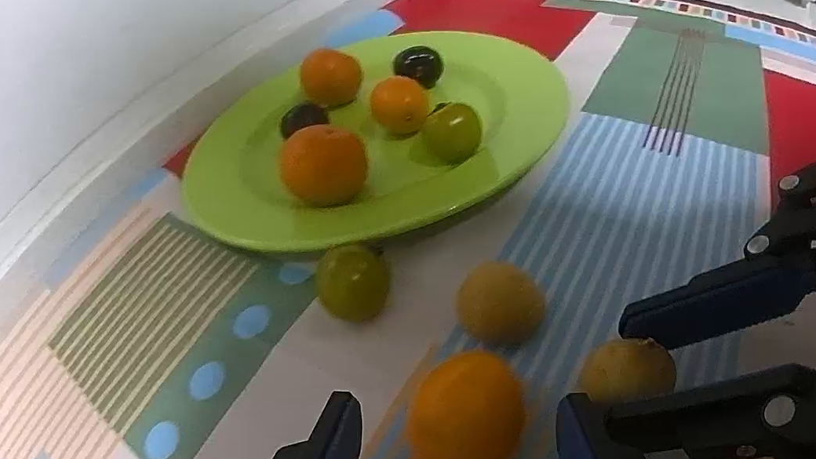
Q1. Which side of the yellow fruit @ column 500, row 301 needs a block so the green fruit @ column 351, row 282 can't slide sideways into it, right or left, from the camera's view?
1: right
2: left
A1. 2

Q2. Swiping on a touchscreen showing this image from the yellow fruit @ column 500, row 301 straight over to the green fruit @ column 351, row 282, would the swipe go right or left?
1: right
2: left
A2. 2

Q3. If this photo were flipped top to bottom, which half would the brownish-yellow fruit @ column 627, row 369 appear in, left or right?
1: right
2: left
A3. 1

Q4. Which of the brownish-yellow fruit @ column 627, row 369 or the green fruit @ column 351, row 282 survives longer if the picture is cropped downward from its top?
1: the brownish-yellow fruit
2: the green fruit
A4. 1

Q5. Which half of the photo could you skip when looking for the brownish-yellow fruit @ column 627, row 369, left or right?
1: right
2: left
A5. 2

